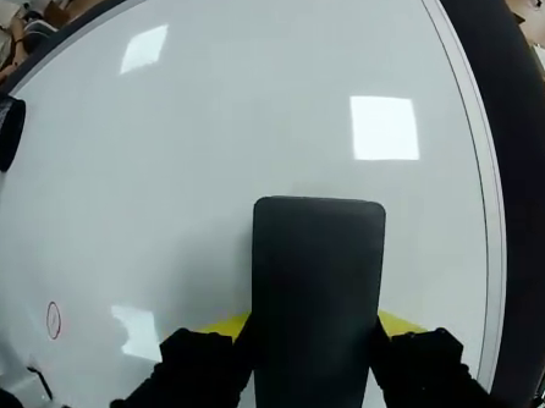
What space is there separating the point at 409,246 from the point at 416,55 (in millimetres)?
115

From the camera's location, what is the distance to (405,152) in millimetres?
119

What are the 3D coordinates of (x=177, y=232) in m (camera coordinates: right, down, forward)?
(-0.051, 0.015, 0.132)

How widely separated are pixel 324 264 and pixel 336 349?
0.116ft

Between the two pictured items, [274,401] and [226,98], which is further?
[226,98]

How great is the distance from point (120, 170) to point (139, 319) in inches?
3.60

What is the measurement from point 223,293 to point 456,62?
199 millimetres

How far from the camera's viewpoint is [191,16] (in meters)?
0.141

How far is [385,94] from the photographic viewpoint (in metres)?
0.121

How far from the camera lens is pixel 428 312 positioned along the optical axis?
112 mm

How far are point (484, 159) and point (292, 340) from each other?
0.468 ft

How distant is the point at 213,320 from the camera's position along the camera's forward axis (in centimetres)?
12.7

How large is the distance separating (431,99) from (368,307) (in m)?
0.118

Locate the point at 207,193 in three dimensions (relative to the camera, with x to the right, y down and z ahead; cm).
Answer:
(-3.4, -0.6, 13.0)

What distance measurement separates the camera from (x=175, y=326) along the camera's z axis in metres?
0.130

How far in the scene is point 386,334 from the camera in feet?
0.257

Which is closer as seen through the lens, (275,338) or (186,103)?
(275,338)

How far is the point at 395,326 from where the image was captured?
8.2 cm

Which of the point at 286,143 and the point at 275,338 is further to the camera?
the point at 286,143

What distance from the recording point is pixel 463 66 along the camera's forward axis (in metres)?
0.115

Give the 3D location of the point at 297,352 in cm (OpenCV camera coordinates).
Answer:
(0.8, 5.6, 8.6)
